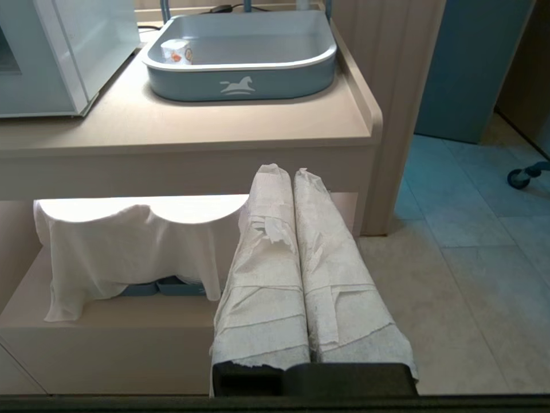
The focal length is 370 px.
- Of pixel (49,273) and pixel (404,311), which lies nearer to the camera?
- Pixel (49,273)
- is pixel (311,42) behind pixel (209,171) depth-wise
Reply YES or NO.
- YES
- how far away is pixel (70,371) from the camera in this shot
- 987 mm
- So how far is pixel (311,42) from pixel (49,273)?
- 876 mm
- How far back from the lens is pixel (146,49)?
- 663 mm
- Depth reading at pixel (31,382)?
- 1027 mm
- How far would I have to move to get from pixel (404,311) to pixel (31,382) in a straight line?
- 1191 mm
